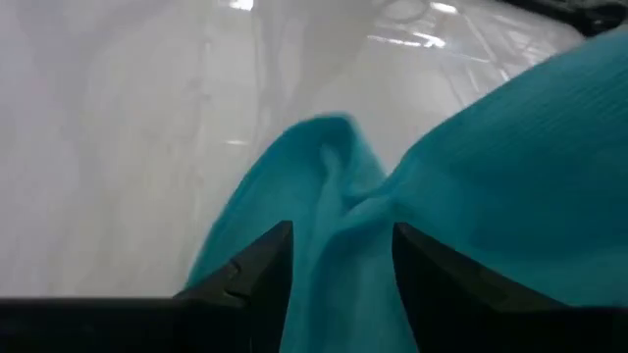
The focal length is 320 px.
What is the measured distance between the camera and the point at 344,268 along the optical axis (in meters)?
0.132

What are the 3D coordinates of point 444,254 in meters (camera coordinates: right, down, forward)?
(0.033, 0.019, 0.080)

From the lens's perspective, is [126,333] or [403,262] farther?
[403,262]

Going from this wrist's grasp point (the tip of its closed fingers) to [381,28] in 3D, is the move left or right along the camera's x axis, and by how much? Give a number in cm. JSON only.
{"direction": "right", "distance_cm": 5.0}

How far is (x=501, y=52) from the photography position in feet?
1.144

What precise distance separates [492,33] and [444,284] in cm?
39.9

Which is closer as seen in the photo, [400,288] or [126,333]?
[126,333]

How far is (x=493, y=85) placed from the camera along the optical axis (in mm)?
296

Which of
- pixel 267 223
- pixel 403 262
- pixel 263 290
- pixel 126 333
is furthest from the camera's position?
pixel 267 223

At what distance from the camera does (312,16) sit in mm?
265

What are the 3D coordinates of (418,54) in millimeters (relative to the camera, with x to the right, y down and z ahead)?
(94, -111, 285)

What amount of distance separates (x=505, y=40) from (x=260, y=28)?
305 millimetres

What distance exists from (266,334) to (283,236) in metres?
0.027

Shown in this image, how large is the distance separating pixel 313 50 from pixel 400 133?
0.091m

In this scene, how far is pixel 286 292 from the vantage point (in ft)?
0.294

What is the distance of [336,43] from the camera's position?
25.2 cm

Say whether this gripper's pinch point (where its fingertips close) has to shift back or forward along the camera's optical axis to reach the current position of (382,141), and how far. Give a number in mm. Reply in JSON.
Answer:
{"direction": "forward", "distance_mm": 96}

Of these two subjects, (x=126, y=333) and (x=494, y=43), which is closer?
(x=126, y=333)

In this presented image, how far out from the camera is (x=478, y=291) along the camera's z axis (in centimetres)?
6.2

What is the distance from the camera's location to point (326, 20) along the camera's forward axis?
0.871 ft

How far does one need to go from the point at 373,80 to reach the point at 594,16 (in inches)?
19.52

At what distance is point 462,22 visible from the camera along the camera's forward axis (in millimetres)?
360

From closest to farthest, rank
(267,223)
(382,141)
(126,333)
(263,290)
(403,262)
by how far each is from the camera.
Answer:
(126,333), (263,290), (403,262), (267,223), (382,141)

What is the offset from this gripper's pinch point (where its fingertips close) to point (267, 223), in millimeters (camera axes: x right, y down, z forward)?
(-31, 1, 30)

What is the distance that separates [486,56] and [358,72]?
0.581ft

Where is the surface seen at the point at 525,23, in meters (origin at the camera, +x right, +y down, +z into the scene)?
(0.290, -0.213, 0.434)

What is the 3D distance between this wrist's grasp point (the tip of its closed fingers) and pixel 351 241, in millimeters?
28
